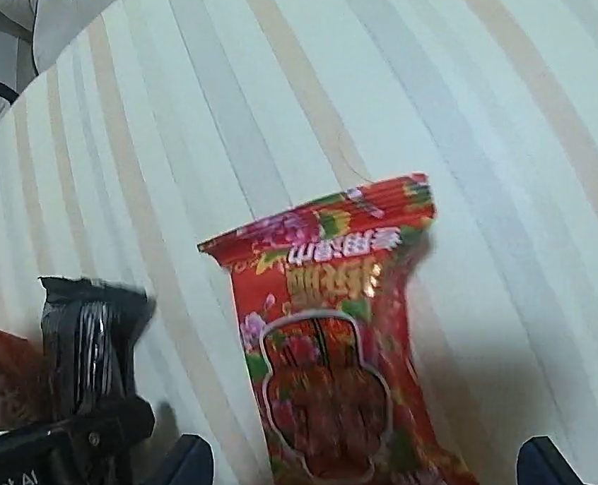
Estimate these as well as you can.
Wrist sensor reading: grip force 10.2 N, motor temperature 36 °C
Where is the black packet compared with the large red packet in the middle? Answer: The black packet is to the left of the large red packet.
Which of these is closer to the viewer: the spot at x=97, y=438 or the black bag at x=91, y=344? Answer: Should be the spot at x=97, y=438.
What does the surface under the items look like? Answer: It is a pale surface with beige and bluish-grey stripes.
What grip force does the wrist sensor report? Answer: 10.2 N
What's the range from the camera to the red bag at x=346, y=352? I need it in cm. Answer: Estimated at 13.6 cm.
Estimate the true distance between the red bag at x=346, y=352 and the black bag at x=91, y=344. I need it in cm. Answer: Close to 12.4 cm.
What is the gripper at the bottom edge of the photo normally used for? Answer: Grasping and holding objects
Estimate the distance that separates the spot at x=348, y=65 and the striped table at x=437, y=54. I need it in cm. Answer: Around 3.8 cm.
